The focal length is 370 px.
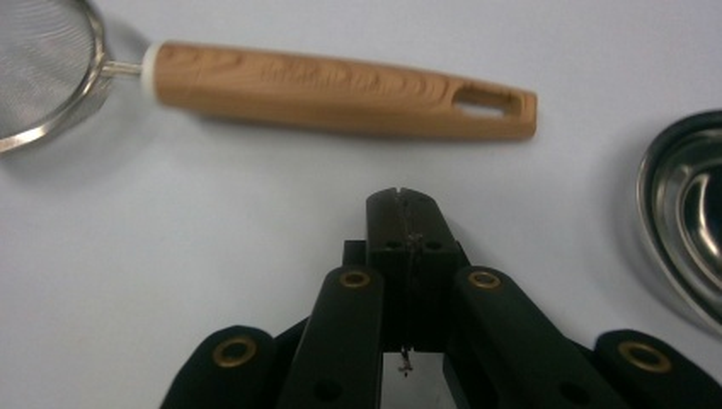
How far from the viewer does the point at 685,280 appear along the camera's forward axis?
0.313 ft

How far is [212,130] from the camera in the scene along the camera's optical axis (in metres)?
0.13

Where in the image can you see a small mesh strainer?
[43, 58]

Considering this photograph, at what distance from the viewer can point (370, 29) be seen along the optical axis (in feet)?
0.49

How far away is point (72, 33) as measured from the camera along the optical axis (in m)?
0.15

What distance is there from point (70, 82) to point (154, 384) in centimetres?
12.1

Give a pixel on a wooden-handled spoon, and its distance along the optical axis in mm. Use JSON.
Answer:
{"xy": [339, 94], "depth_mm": 116}

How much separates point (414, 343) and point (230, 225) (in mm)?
71

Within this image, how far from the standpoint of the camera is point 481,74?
0.453 ft

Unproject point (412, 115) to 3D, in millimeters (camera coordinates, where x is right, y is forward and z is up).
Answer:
(17, 118, 28)

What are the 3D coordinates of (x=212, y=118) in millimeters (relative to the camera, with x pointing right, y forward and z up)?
(-54, 135, 31)

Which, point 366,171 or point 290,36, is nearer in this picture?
point 366,171

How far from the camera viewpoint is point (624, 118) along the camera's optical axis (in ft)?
0.42

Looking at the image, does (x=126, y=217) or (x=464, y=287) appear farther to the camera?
(x=126, y=217)

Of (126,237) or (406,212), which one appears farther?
(126,237)

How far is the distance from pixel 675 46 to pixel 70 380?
23.1cm

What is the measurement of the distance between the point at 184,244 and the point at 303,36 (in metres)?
0.09

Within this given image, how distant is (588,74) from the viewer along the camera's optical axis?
13.6 centimetres

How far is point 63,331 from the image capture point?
0.11 m
